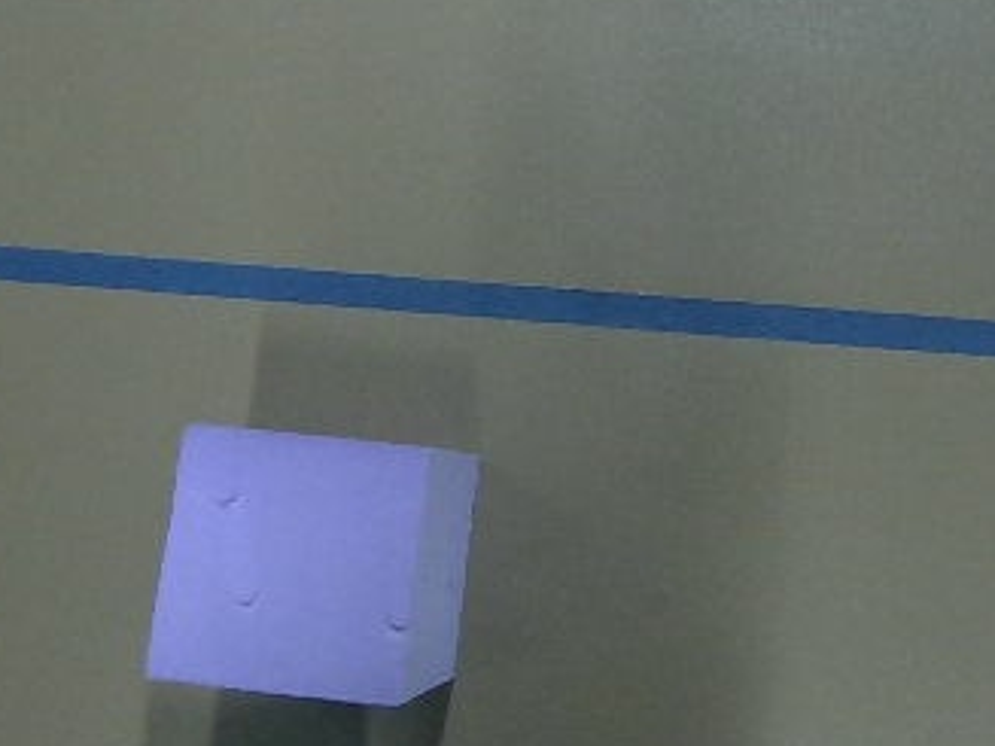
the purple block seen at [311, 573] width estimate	7 centimeters
